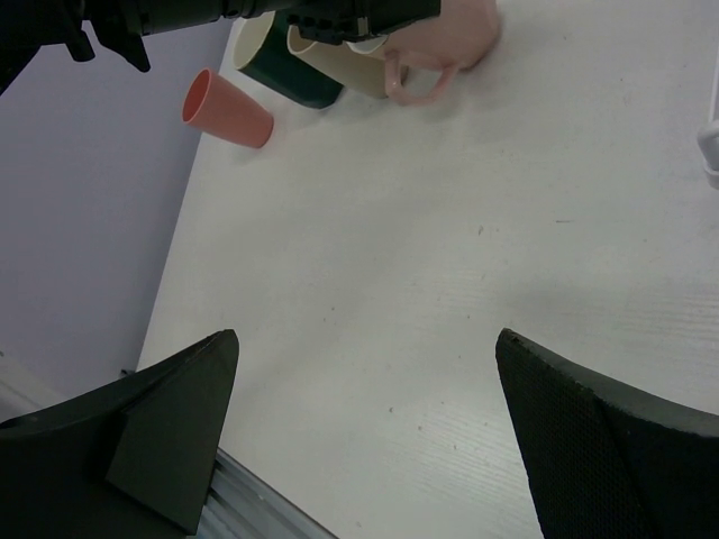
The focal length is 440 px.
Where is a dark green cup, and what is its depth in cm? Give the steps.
Position in the image: (261, 55)
Endpoints: (239, 31), (340, 90)
Span in the image = √((340 − 239)² + (90 − 31)²) = 117 px
True span ≈ 12.9 cm
Depth = focal length × true span ÷ span in the image = 440 × 12.9 ÷ 117 = 48.5 cm
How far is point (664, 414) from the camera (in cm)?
7.4
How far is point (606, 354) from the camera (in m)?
0.259
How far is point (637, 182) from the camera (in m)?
0.269
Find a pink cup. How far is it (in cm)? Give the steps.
Position in the image: (218, 107)
Endpoints: (188, 91), (271, 133)
Span in the image = √((271 − 188)² + (133 − 91)²) = 93 px
True span ≈ 12.2 cm
Depth = focal length × true span ÷ span in the image = 440 × 12.2 ÷ 93 = 57.7 cm
